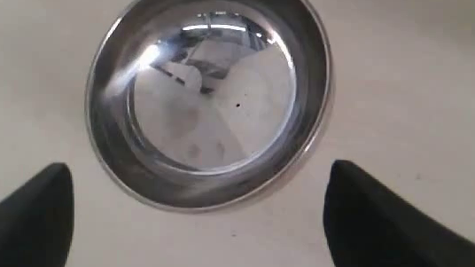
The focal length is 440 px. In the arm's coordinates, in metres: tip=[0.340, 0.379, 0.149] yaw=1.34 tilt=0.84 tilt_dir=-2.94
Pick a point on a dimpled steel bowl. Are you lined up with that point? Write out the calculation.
Dimpled steel bowl: pixel (208, 90)
Going straight down, the gripper lands at: (304, 226)
Gap right in the picture ≈ -0.058 m
Gap up in the picture ≈ 0.088 m
Picture right, in the arm's axes = (cos(yaw), sin(yaw)) = (cos(1.34), sin(1.34)) = (0.229, 0.973)
Picture up, in the arm's axes = (-sin(yaw), cos(yaw)) = (-0.973, 0.229)
Move = gap right * picture right + gap up * picture up = -0.058 * (0.229, 0.973) + 0.088 * (-0.973, 0.229) = (-0.099, -0.036) m
Goal = tip + move = (0.340, 0.379) + (-0.099, -0.036) = (0.241, 0.343) m
Distance to move = sqrt((-0.099)^2 + (-0.036)^2) = 0.105 m
Lined up (within 0.02 m)? 0.105 >= 0.02, so no
